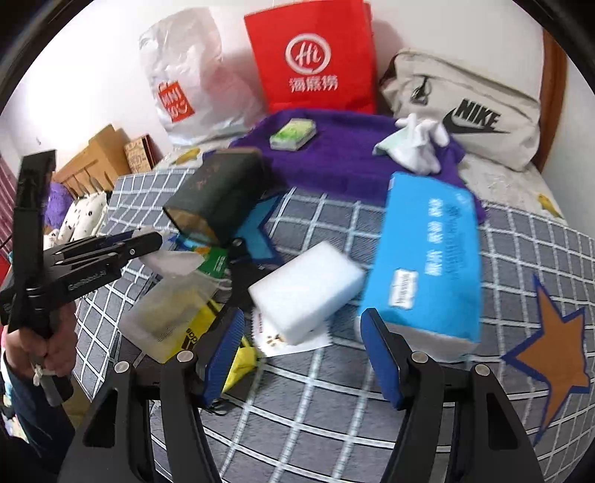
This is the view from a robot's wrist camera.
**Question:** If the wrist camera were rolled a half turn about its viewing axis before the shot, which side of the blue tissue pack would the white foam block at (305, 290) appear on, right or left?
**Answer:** Right.

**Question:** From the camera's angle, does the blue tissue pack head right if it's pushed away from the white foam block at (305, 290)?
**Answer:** Yes.

